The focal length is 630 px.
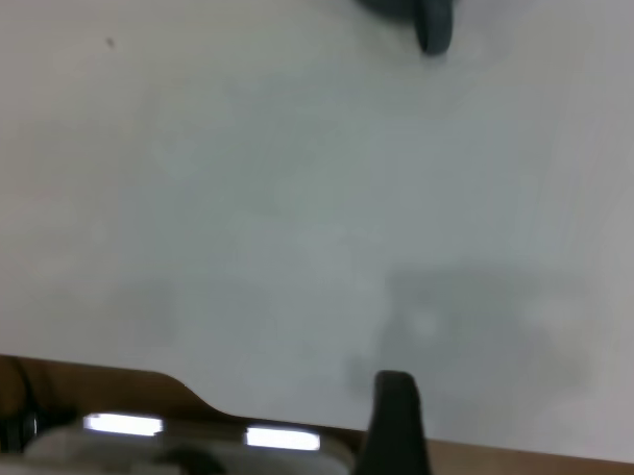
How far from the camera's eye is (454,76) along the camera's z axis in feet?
1.580

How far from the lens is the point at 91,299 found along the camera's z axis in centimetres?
47.5

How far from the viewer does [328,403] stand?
0.459 meters

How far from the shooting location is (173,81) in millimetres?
491

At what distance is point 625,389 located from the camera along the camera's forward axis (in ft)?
1.478

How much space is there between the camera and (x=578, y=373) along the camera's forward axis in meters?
0.453

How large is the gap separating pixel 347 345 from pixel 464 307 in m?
0.089

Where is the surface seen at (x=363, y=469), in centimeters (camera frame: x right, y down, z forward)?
(0.7, 3.3, 9.1)

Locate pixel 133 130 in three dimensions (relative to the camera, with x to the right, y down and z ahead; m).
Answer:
(-0.140, -0.082, 0.488)

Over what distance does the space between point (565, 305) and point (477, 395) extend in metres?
0.090

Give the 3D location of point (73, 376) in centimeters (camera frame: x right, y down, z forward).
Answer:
(-18.1, 10.4, 47.4)

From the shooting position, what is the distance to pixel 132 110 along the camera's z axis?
19.28 inches

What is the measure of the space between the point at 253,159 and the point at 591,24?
0.273 meters

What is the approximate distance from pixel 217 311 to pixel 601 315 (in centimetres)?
27.6

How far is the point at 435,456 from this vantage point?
1.506 ft

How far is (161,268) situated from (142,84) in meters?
0.143

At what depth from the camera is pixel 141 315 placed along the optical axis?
472mm

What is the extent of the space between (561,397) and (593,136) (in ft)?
0.624
